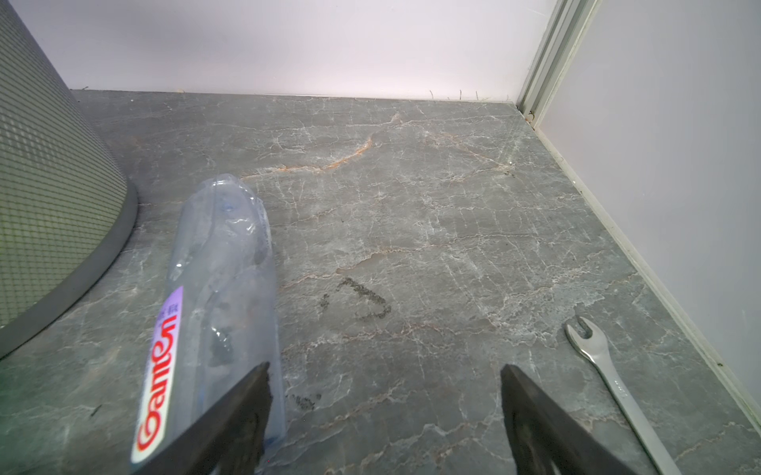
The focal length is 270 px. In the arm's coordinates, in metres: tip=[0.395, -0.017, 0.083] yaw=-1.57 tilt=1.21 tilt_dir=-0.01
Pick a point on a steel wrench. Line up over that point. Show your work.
Steel wrench: at (605, 371)
Going straight down, the gripper lands at: (387, 424)
Offset right in the picture ~ 0.138 m
Offset up in the picture ~ 0.028 m
Picture right, in the arm's axes = (cos(yaw), sin(yaw)) = (cos(-1.57), sin(-1.57)) = (0.001, -1.000)
Picture up, in the arm's axes = (-sin(yaw), cos(yaw)) = (1.000, 0.001)
Move = offset right * picture right + offset up * picture up = 0.138 * (0.001, -1.000) + 0.028 * (1.000, 0.001) = (0.028, -0.138) m
Target = tip + move = (0.395, -0.017) + (0.028, -0.138) = (0.423, -0.155) m
Distance to move = sqrt(0.028**2 + (-0.138)**2) = 0.141 m
Lined up to begin with (within 0.02 m)? 0.141 >= 0.02, so no
